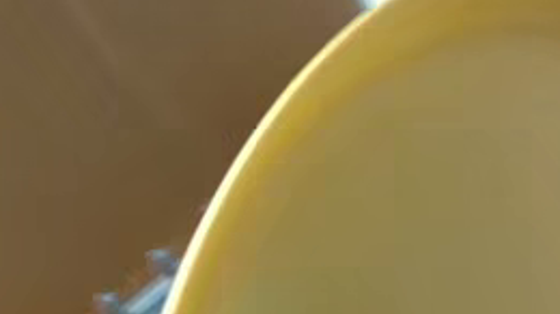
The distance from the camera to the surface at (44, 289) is 0.642 meters.
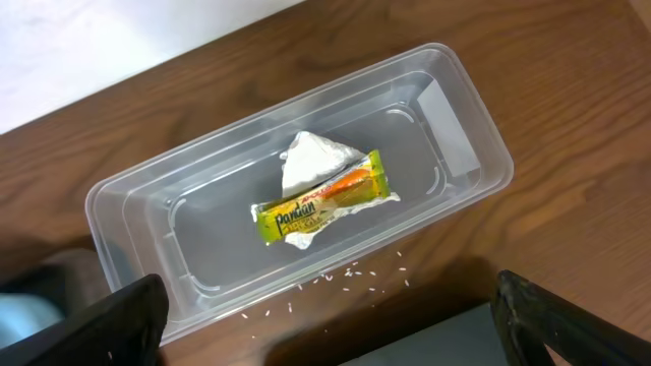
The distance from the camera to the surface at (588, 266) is 0.348 meters.
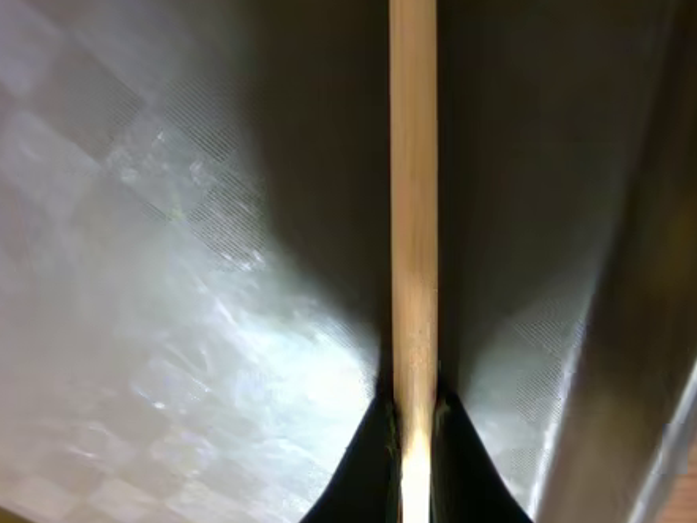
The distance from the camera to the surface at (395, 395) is 0.090 meters.
